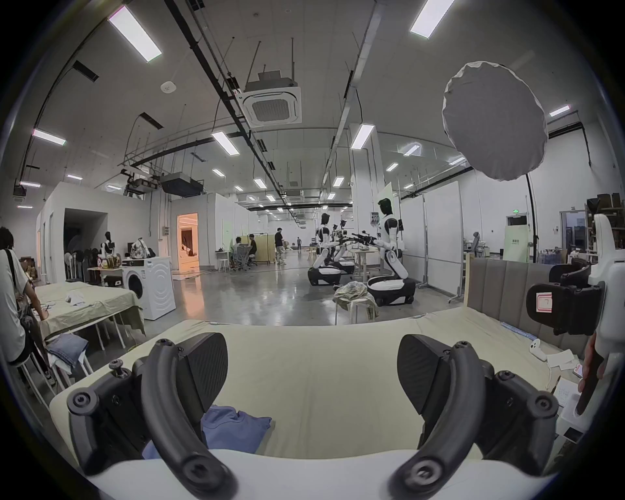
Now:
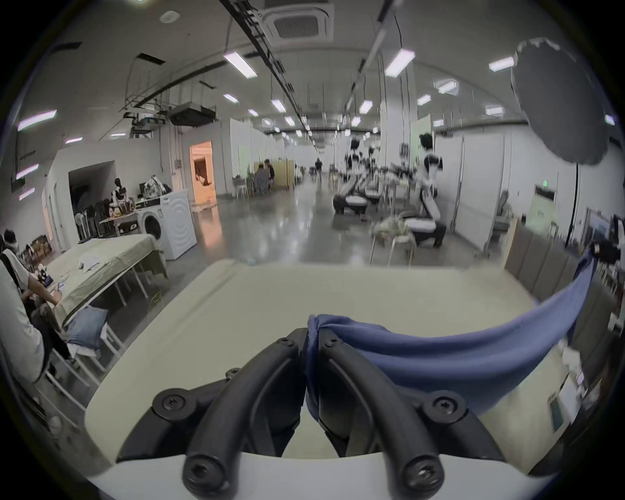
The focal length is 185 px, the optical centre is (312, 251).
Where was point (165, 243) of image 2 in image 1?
[145, 303]
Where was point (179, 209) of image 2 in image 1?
[161, 274]
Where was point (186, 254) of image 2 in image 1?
[164, 317]
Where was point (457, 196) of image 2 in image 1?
[426, 251]
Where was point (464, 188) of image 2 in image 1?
[430, 242]
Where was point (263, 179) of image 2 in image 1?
[244, 253]
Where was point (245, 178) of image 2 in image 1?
[228, 251]
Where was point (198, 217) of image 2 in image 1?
[180, 284]
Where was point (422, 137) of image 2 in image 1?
[381, 202]
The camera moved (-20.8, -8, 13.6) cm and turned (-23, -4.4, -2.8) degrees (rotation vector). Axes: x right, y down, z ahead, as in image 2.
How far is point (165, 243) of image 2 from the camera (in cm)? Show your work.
In image 1: (145, 303)
Lens distortion: too large to triangulate
Depth by eye ≈ 188.9 cm
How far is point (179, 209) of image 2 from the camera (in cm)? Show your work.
In image 1: (161, 274)
Lens distortion: too large to triangulate
Depth by eye ≈ 203.3 cm
